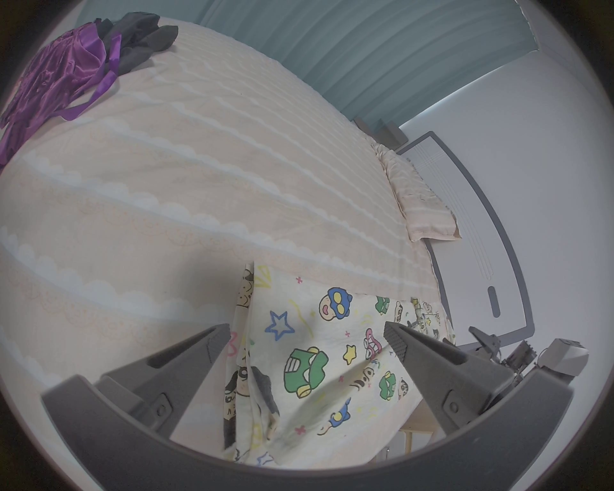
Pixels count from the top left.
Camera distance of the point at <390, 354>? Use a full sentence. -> The point at <390, 354> lies at roughly 218 mm from the camera.
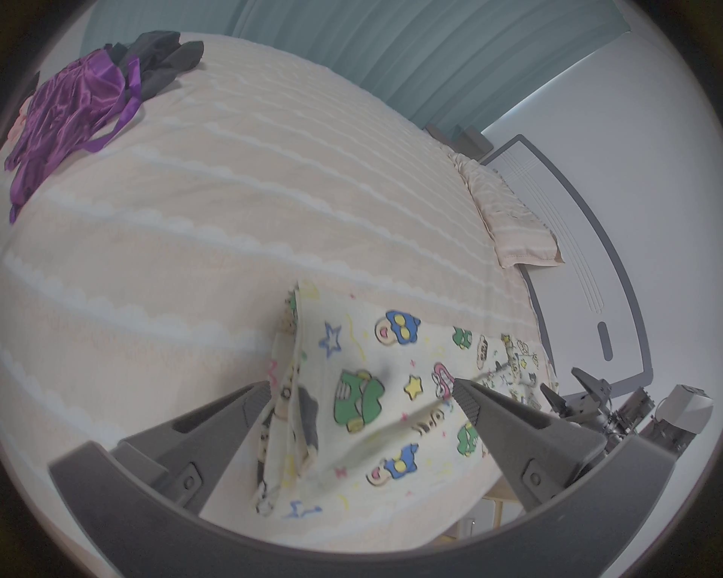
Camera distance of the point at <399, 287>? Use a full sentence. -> The point at <399, 287> lies at roughly 225 mm from the camera.
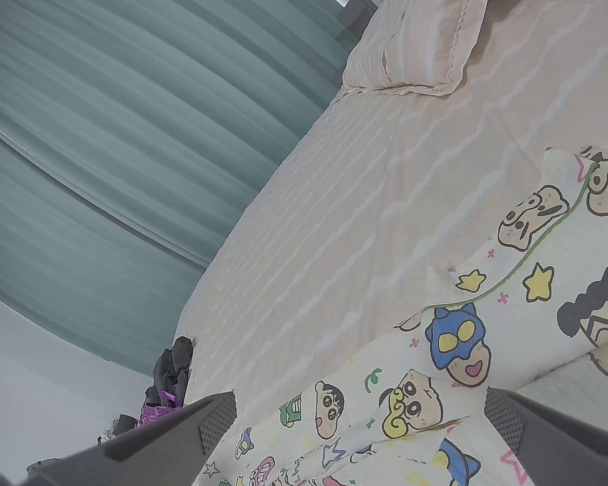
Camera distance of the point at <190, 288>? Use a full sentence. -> The point at <190, 288> lies at roughly 1902 mm from the camera.
